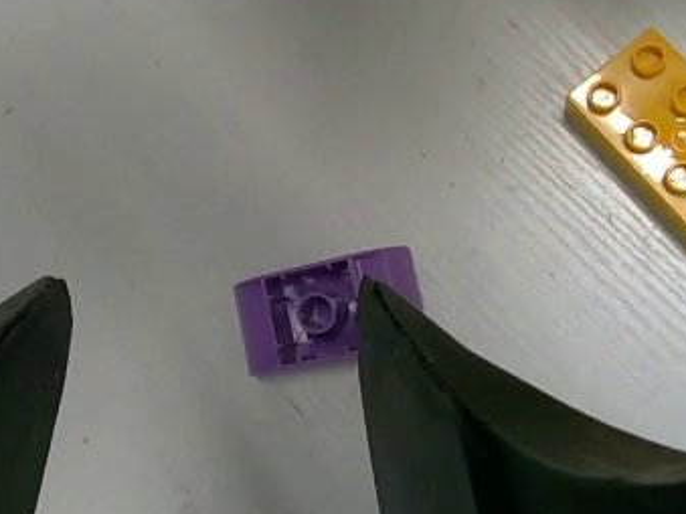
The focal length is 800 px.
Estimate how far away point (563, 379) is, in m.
0.245
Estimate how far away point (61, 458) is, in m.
0.305
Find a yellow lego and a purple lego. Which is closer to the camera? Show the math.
Yellow lego: pixel (656, 118), depth ≈ 22.7 cm
Purple lego: pixel (296, 314), depth ≈ 25.8 cm
Comparison: 22.7 < 25.8
Answer: yellow lego
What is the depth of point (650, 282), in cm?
23.9
